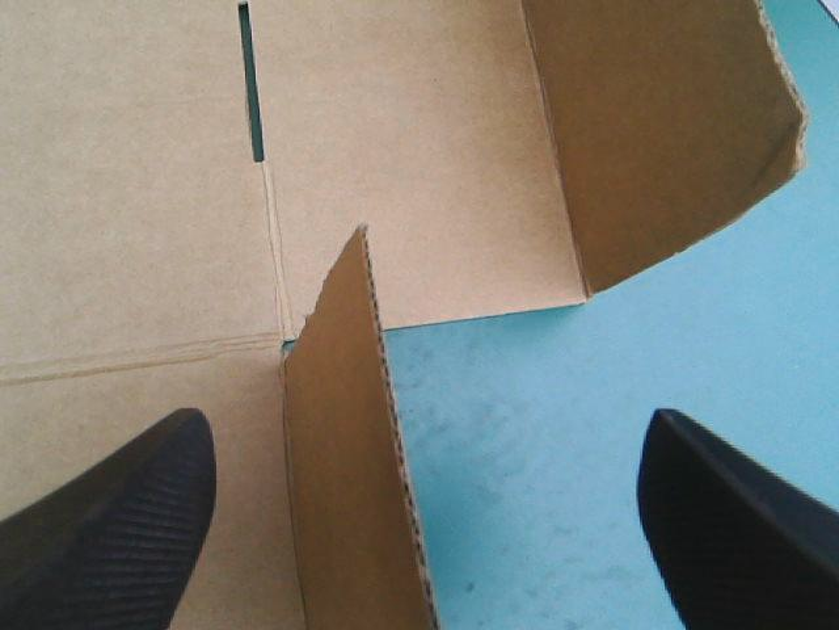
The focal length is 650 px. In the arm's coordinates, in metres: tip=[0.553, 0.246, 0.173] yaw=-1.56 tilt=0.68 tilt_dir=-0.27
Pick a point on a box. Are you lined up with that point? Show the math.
Box: pixel (528, 151)
Where the gripper would land, going straight down: (362, 462)
Error right in the image ≈ 0.056 m
Error up in the image ≈ 0.110 m
Image right, in the arm's axes = (cos(yaw), sin(yaw)) = (cos(-1.56), sin(-1.56)) = (0.011, -1.000)
Image up, in the arm's axes = (-sin(yaw), cos(yaw)) = (1.000, 0.011)
Move = error right × image right + error up × image up = 0.056 × (0.011, -1.000) + 0.110 × (1.000, 0.011) = (0.111, -0.055) m
Target = tip + move = (0.553, 0.246) + (0.111, -0.055) = (0.664, 0.191) m
Length of the move = √(0.111² + (-0.055)²) = 0.124 m
Lined up (within 0.02 m)? 0.124 ≥ 0.02, so no
